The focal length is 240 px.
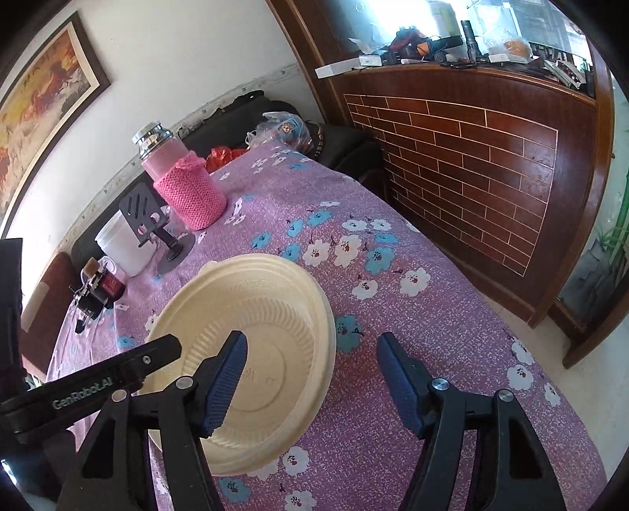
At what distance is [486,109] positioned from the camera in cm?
37.8

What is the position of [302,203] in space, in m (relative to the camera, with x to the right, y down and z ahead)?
(-0.008, -0.068, 0.235)

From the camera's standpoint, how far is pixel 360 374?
0.13 metres

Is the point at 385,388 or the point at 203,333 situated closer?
the point at 385,388

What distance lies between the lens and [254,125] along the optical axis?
117.3cm

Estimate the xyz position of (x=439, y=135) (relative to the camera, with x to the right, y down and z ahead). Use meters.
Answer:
(0.402, -0.422, 0.587)

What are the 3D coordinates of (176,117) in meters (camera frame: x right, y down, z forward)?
(-0.877, -1.007, 1.160)

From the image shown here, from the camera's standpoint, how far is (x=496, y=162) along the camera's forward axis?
1.522 feet

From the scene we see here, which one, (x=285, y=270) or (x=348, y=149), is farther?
(x=348, y=149)

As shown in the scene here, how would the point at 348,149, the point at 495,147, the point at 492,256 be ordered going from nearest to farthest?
1. the point at 495,147
2. the point at 492,256
3. the point at 348,149

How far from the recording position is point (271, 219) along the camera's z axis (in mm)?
254

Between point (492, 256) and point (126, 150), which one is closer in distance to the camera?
point (492, 256)

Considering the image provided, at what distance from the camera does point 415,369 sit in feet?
0.27

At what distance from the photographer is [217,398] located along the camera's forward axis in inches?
2.93

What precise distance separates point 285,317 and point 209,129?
141.3cm

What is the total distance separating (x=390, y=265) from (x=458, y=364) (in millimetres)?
80

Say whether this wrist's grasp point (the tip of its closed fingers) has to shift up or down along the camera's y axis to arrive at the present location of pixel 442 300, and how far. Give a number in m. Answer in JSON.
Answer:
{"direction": "up", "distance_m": 0.019}

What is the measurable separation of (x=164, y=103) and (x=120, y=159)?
0.48 metres

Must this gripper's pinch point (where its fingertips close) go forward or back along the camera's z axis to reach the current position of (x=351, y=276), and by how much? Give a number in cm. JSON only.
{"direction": "forward", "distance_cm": 4.1}

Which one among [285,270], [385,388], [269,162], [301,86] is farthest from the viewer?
[301,86]

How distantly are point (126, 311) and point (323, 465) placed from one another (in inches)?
13.36

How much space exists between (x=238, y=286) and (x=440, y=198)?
0.86 meters

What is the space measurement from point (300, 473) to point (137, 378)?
0.10 metres

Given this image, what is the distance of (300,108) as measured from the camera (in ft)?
4.66

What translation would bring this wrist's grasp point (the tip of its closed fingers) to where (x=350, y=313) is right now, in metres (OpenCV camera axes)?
(0.024, -0.010, 0.022)

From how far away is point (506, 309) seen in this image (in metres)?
0.72

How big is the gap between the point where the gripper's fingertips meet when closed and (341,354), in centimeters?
2.5
